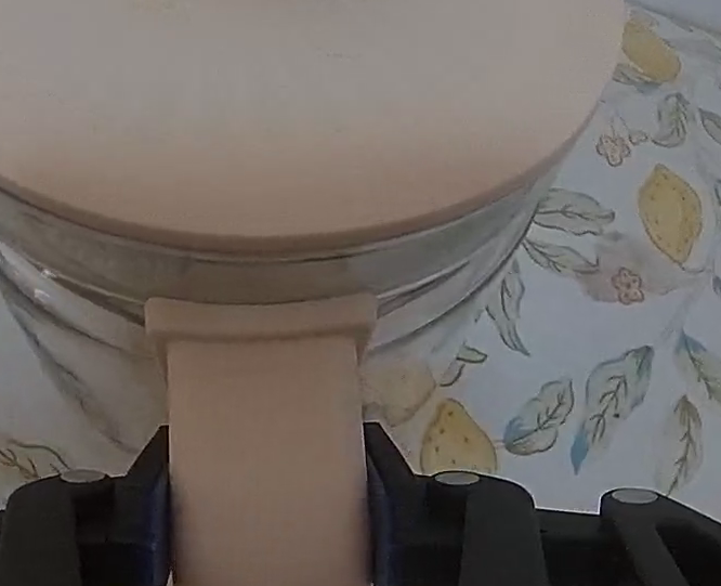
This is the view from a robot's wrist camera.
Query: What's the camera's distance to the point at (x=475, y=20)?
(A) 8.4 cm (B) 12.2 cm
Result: B
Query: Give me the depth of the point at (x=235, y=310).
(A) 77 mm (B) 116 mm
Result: B
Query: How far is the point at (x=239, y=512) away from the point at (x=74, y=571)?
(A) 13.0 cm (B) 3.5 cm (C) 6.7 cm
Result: B
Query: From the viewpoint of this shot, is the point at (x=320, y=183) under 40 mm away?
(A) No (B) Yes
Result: A
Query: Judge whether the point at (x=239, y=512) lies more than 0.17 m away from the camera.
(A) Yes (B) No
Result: B
